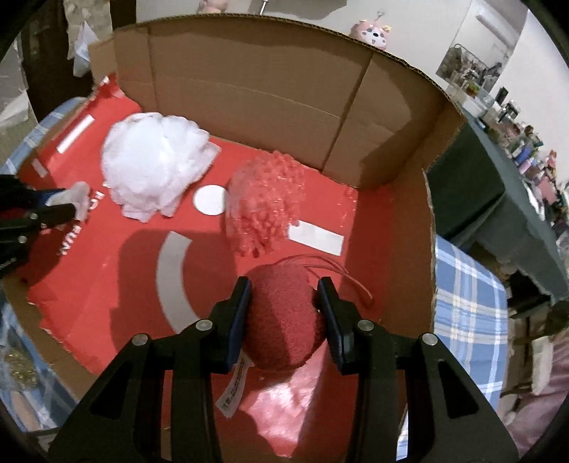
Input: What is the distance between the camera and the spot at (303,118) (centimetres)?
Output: Estimated at 17.7 cm.
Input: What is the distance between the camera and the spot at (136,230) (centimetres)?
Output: Estimated at 15.4 cm.
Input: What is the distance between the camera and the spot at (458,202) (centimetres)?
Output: Estimated at 50.4 cm.
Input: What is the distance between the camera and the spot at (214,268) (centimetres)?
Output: Estimated at 15.5 cm.
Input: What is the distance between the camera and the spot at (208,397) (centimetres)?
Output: Estimated at 4.5 cm.
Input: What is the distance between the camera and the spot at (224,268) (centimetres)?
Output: Estimated at 15.7 cm.
